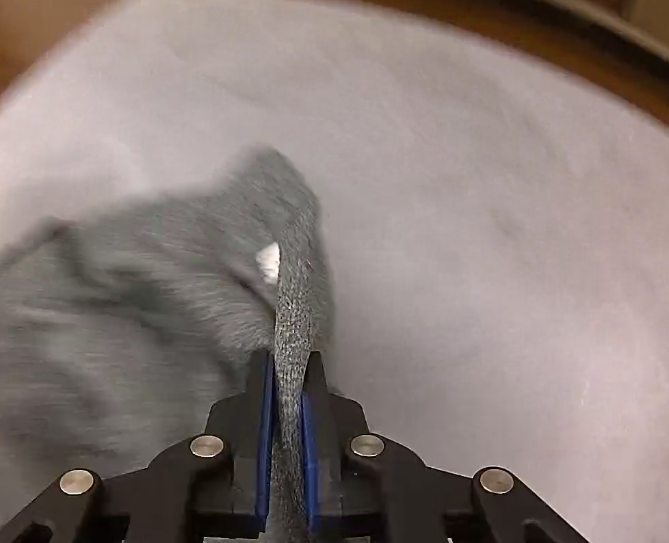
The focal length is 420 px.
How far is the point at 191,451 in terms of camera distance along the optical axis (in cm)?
7.1

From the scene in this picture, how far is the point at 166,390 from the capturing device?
144mm

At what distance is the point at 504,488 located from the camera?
0.062 meters

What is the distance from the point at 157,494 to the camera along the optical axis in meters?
0.058

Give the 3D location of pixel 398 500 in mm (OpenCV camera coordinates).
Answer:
(11, 37, 61)

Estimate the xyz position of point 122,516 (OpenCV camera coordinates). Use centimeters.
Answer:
(-3.3, 4.1, 5.4)

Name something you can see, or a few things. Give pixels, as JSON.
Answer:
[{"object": "small white label", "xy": [268, 258]}, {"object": "grey knitted garment", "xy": [64, 360]}, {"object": "pale grey rug", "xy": [522, 202]}]

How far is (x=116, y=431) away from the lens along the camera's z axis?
0.447ft

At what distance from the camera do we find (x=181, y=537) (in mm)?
51

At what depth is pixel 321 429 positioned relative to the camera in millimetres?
82

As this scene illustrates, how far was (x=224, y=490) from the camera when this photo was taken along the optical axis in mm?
65
